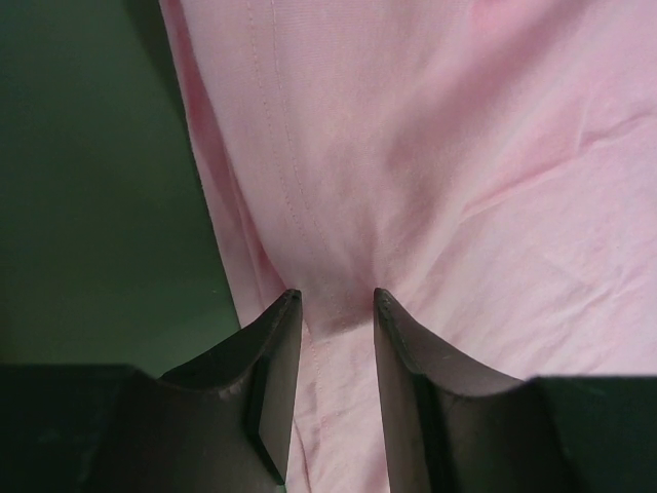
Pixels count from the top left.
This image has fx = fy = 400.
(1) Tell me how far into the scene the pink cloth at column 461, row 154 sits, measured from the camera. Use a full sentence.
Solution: Along the camera's viewing axis, the pink cloth at column 461, row 154 is 5.9 inches out.
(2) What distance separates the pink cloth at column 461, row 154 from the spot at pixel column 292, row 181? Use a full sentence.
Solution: In the real scene, the pink cloth at column 461, row 154 and the spot at pixel column 292, row 181 are separated by 2.6 inches, point to point.
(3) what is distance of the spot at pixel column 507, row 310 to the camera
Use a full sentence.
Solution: The image puts the spot at pixel column 507, row 310 at a depth of 8.4 inches.
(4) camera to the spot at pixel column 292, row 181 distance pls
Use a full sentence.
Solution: The range from the camera to the spot at pixel column 292, row 181 is 5.4 inches.
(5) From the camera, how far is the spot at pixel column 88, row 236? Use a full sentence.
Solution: The spot at pixel column 88, row 236 is at a depth of 4.8 inches.
